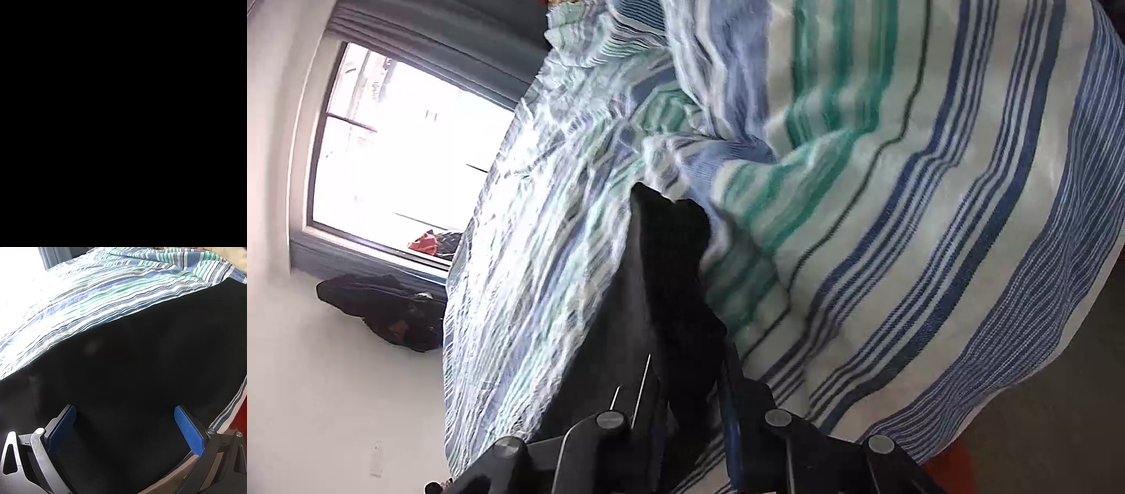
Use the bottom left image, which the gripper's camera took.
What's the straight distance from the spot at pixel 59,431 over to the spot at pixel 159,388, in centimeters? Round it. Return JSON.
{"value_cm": 10}

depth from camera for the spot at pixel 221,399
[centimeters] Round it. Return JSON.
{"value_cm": 10}

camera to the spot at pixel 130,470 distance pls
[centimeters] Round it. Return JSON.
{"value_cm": 9}

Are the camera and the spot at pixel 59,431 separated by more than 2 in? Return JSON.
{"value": true}

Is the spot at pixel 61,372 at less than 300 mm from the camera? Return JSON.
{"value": true}

